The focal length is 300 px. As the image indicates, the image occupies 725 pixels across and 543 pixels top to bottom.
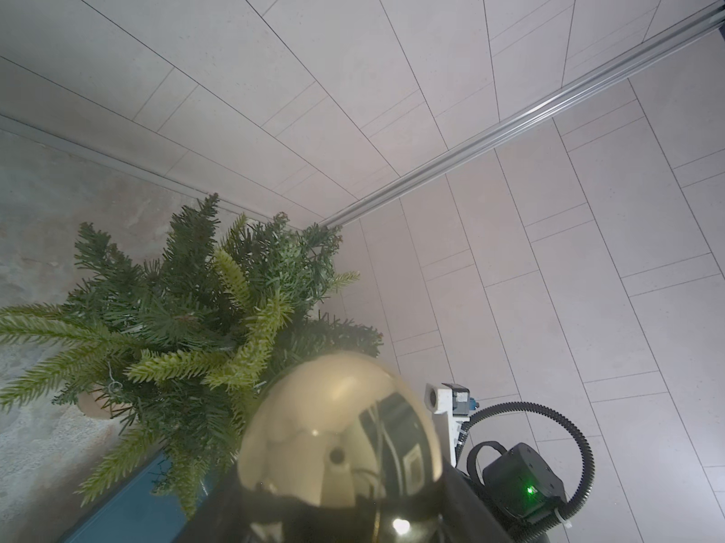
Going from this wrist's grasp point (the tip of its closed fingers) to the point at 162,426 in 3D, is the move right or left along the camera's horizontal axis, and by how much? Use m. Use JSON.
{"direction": "left", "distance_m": 0.142}

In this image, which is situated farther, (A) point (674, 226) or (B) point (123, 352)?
(A) point (674, 226)

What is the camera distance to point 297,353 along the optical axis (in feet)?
0.68

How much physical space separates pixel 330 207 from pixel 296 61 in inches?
17.30

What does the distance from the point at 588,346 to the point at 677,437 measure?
0.20 m

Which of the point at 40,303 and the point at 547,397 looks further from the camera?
the point at 547,397

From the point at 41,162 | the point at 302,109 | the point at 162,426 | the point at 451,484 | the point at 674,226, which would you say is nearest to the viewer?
the point at 451,484

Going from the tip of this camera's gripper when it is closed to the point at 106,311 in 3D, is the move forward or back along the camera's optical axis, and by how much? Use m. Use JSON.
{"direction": "forward", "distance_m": 0.140}

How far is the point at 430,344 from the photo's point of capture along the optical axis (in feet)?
2.65

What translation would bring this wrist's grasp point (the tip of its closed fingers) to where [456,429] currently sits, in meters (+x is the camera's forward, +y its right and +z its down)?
(0.286, 0.123, 0.131)

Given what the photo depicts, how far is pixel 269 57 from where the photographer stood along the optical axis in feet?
1.45

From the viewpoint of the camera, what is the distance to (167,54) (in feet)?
1.30

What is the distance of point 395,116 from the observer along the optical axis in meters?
0.64

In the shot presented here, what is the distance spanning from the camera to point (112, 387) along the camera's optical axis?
21.9 cm

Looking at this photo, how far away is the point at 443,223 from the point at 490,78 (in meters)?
0.31

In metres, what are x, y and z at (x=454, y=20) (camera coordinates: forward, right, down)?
(0.494, 0.140, -0.362)

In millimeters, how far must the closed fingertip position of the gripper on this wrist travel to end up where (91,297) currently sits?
255

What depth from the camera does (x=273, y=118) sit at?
0.54m

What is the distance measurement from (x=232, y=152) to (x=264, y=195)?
0.510 ft

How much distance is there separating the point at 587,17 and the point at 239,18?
57.8cm

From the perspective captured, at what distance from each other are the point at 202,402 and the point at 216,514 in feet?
0.70

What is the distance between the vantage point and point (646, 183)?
67.3 centimetres

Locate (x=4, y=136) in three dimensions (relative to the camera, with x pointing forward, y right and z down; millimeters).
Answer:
(365, -460, -164)

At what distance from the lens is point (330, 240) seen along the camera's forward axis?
246mm

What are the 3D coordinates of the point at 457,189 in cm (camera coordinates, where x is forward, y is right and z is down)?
(81.9, 24.6, -19.8)

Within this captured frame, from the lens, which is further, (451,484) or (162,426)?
(162,426)

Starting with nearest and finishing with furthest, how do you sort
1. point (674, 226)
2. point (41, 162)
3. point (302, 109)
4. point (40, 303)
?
point (40, 303) < point (41, 162) < point (302, 109) < point (674, 226)
